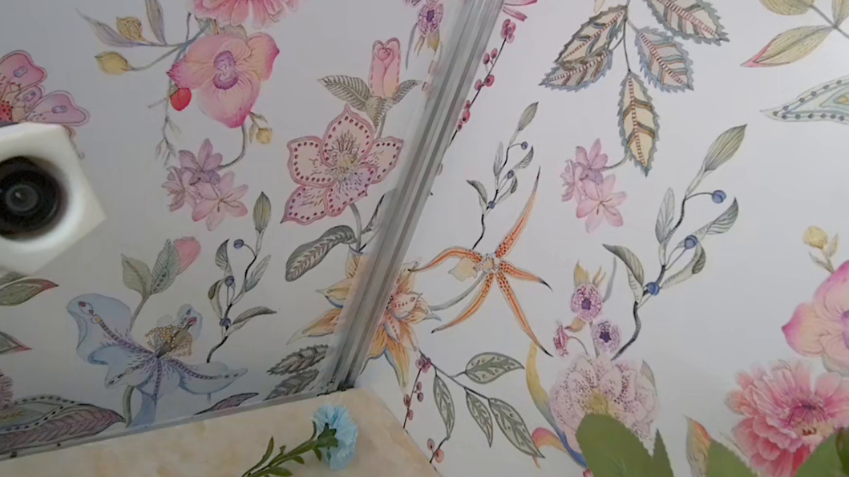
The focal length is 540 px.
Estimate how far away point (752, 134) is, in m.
0.496
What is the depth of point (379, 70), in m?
0.656
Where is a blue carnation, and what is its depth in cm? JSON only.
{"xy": [329, 415], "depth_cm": 65.6}
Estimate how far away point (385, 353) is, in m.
0.800
